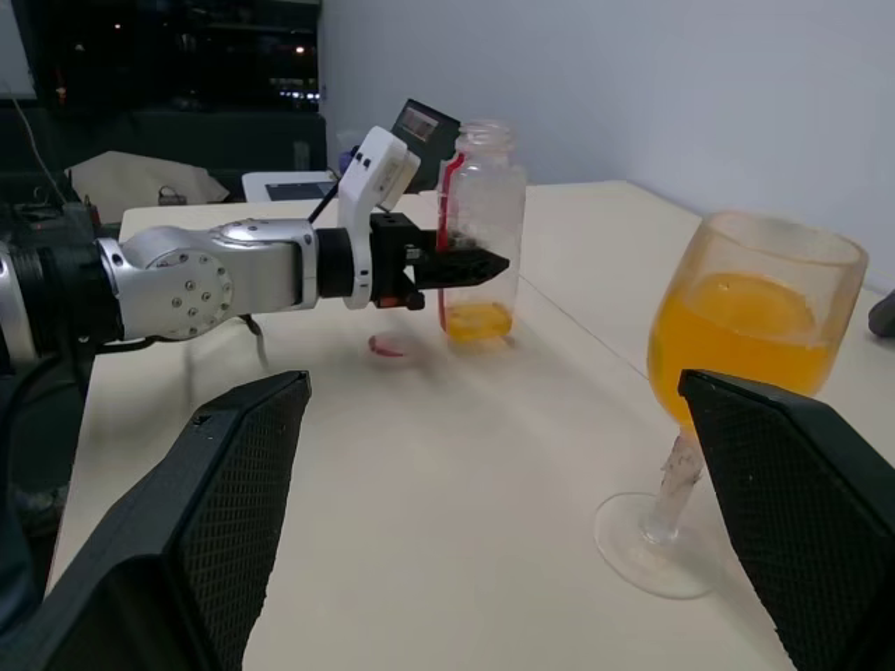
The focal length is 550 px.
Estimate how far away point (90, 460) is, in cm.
30.5
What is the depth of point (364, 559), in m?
0.264
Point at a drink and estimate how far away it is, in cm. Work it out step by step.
Location: (747, 327)
Opposite edges: (648, 363), (816, 321)
Apparent span = √((816 − 648)² + (363 − 321)²) = 173 px
Actual span ≈ 6.1 cm
Distance from the camera = focal length × actual span ÷ apparent span = 550 × 6.1 ÷ 173 = 19.4 cm
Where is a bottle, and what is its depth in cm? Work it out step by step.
Location: (483, 188)
Opposite edges: (477, 341), (484, 121)
Apparent span = √((484 − 477)² + (341 − 121)²) = 220 px
Actual span ≈ 16.2 cm
Distance from the camera = focal length × actual span ÷ apparent span = 550 × 16.2 ÷ 220 = 40.5 cm
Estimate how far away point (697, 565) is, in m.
0.277
